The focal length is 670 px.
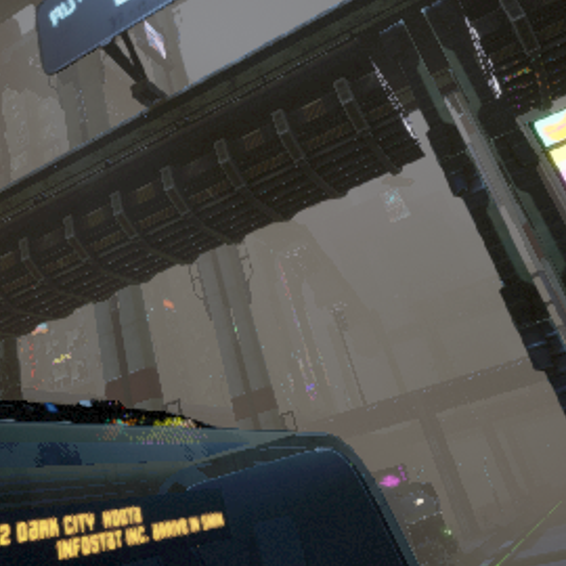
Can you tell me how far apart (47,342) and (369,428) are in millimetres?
31842

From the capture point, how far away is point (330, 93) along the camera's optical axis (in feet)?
41.6

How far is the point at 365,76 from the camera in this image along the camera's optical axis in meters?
12.4

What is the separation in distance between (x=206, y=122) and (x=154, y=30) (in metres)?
29.4

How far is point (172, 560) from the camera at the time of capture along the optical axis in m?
4.29

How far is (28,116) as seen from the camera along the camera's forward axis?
71.0 m

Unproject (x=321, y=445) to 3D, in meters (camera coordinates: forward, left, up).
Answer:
(70.46, -3.15, -14.98)

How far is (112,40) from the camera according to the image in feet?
39.0

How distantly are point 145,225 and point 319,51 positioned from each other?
5.14 m

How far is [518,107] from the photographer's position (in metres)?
13.4

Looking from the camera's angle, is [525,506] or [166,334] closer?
[166,334]

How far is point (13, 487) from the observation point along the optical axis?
17.3 metres

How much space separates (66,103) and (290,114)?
20.1 metres

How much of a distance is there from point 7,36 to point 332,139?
141ft

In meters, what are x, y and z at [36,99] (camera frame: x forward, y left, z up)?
(72.15, 28.55, 21.23)

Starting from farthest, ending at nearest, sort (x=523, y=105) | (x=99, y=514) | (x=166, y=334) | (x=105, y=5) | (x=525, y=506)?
(x=525, y=506) > (x=166, y=334) > (x=523, y=105) > (x=105, y=5) > (x=99, y=514)

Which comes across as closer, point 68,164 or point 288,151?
point 288,151

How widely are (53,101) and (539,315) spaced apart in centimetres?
7077

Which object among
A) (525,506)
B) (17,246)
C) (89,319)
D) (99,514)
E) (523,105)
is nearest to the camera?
(99,514)

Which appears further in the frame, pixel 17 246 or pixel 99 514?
pixel 17 246

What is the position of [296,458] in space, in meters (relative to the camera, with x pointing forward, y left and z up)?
(7.01, -0.07, -1.62)

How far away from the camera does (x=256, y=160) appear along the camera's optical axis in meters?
13.3

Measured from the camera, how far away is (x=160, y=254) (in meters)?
15.1
